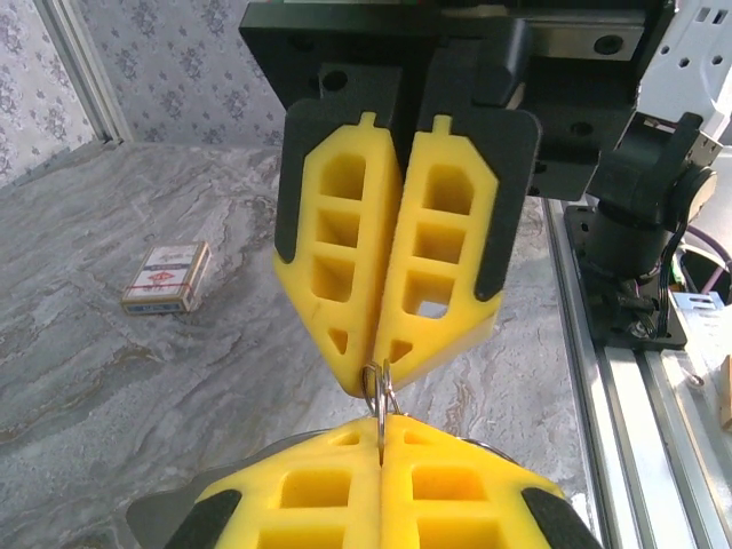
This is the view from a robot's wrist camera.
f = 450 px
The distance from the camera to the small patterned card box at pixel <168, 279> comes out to 0.419 m.
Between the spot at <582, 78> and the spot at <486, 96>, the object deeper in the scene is the spot at <582, 78>.
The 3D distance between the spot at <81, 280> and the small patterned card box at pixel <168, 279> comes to 0.111 m.
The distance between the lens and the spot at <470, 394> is 0.331 m.
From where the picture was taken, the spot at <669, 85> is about 0.311 m away.
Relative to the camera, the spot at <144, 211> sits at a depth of 0.553 m.
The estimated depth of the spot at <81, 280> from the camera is 0.454 m.
